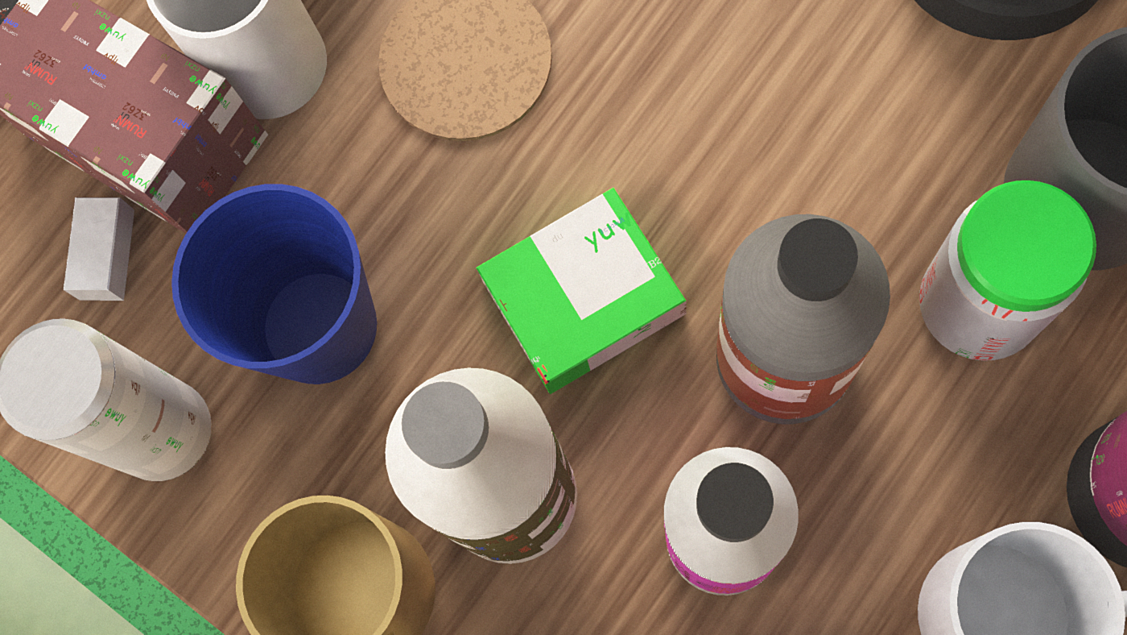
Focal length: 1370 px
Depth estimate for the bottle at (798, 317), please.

550 millimeters

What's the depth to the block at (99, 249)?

716 millimeters

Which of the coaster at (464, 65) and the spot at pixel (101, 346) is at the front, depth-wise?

the spot at pixel (101, 346)

